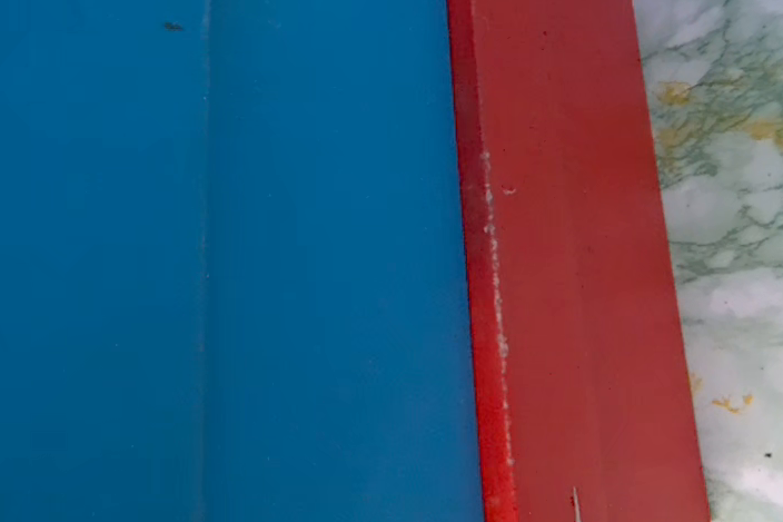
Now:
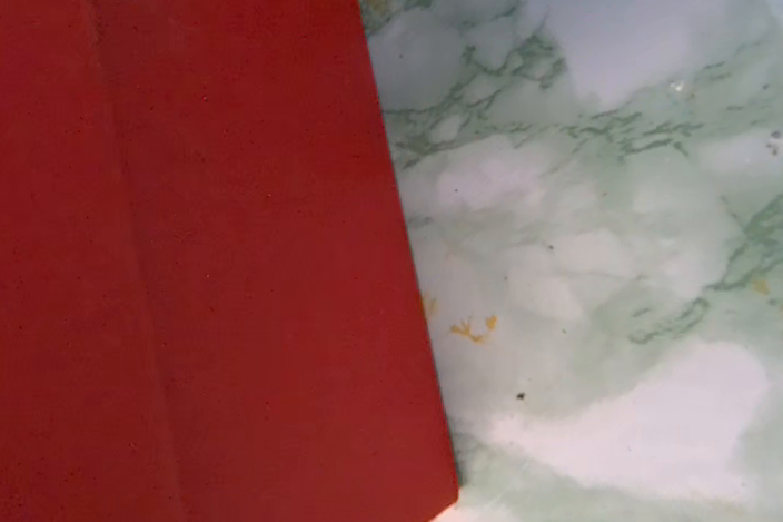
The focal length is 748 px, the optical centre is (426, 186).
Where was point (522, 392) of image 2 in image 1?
[769, 452]
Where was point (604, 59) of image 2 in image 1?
out of view
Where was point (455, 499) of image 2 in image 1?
out of view
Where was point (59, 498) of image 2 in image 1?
[561, 421]
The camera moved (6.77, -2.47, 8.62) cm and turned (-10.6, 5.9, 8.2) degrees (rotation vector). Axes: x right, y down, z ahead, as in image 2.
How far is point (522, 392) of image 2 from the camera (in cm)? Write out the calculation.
In image 1: (769, 452)
Lens distortion: small, but non-square pixels can throw off triangulation
Estimated depth ≈ 16.7 cm
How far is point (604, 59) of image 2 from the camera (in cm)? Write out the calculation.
In image 1: out of view, so can't triangulate
Estimated depth ≈ 15.4 cm
